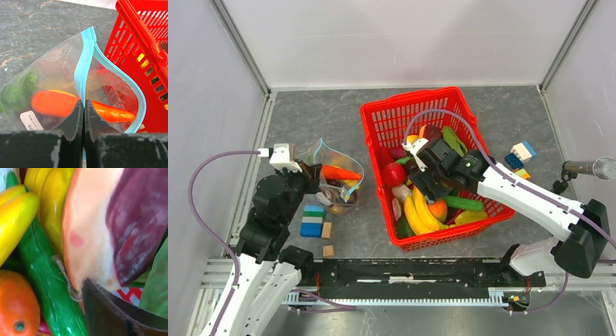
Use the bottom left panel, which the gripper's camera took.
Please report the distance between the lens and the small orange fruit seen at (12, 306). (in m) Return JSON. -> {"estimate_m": 0.157}
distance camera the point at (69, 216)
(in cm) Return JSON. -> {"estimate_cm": 14.2}
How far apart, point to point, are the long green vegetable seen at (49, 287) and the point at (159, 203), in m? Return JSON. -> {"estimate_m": 0.104}
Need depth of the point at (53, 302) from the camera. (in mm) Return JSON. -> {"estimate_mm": 181}
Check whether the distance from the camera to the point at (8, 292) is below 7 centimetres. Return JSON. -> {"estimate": false}
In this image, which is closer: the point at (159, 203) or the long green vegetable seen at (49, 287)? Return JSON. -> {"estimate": "point at (159, 203)"}
